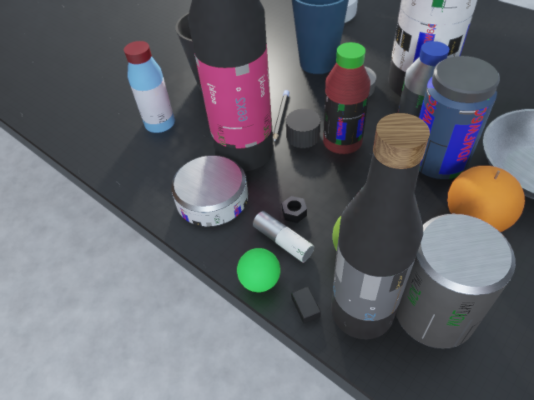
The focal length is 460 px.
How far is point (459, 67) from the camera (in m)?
0.468
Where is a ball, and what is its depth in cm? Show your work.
Pixel: (259, 270)
Endpoints: (258, 248), (258, 291)
Size in pixels = 291 - 248 = 43 px
Real size ≈ 4.0 cm
Distance = focal length · real size / size in pixels = 460 · 4.0 / 43 = 42.8 cm
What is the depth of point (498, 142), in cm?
55.2
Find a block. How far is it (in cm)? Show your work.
Pixel: (305, 305)
Endpoints: (298, 290), (313, 319)
Size in pixels = √((313 - 298)² + (319 - 290)²) = 33 px
Real size ≈ 3.1 cm
Distance = focal length · real size / size in pixels = 460 · 3.1 / 33 = 43.2 cm
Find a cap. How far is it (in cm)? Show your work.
Pixel: (303, 127)
Endpoints: (303, 109), (303, 147)
Size in pixels = 147 - 109 = 38 px
Real size ≈ 4.9 cm
Distance = focal length · real size / size in pixels = 460 · 4.9 / 38 = 59.3 cm
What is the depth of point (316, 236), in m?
0.500
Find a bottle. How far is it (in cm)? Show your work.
Pixel: (380, 231)
Endpoints: (343, 213), (421, 239)
Size in pixels = √((421 - 343)² + (239 - 213)²) = 82 px
Real size ≈ 5.7 cm
Distance = focal length · real size / size in pixels = 460 · 5.7 / 82 = 32.0 cm
